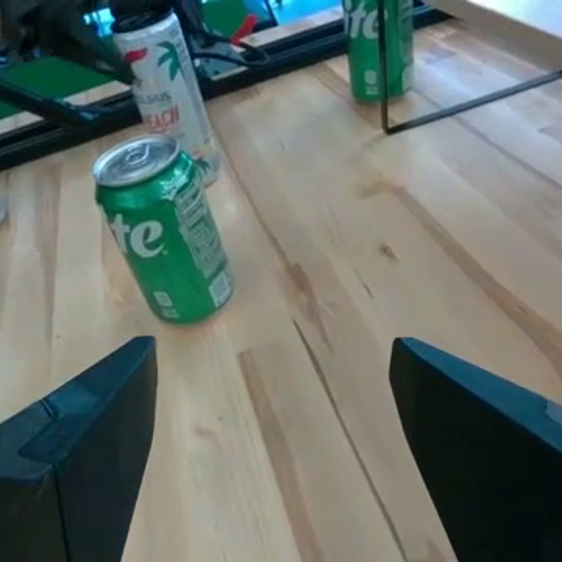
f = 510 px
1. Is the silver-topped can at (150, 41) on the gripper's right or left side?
left
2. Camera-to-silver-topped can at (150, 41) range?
~399 millimetres
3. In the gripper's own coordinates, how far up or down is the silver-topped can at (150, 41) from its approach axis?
up: 91 millimetres
